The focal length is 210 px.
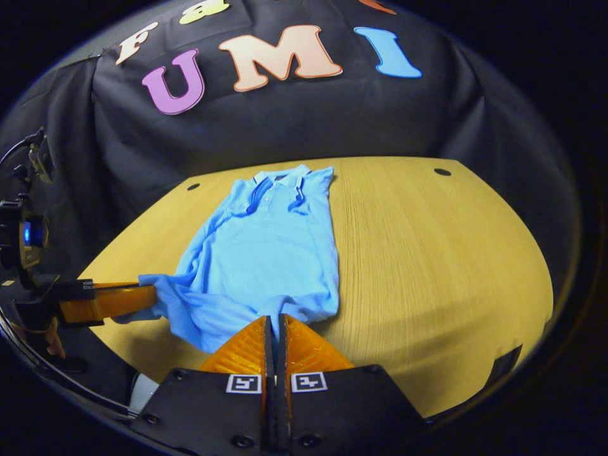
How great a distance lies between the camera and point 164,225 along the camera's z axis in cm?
45.8

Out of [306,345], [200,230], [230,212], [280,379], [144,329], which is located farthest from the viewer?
[230,212]

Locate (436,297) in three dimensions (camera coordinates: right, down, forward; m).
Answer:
(0.169, 0.094, 0.200)

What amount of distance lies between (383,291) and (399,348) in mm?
85

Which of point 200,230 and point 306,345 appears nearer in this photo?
point 306,345

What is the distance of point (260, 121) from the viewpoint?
1.937ft

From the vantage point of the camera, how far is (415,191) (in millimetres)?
409

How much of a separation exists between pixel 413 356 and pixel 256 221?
1.204ft

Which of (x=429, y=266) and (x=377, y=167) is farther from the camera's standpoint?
(x=377, y=167)

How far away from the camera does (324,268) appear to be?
267 mm

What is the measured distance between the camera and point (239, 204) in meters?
0.445

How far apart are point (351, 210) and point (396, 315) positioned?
0.787 feet

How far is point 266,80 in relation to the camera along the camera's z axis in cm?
47.6

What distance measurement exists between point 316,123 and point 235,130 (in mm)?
283

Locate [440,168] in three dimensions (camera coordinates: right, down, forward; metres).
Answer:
(0.435, -0.210, 0.503)

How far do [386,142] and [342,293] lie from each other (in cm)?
59.6

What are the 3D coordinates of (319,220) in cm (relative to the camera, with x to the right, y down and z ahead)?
(2.8, -1.5, 36.1)

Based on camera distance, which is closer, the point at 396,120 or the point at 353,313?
the point at 353,313

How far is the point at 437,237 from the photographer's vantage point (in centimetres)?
28.2

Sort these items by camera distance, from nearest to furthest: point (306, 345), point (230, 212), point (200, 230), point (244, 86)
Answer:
point (306, 345) < point (200, 230) < point (230, 212) < point (244, 86)

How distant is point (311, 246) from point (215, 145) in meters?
0.610

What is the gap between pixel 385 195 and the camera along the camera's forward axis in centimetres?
41.2

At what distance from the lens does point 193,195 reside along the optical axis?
1.949 feet
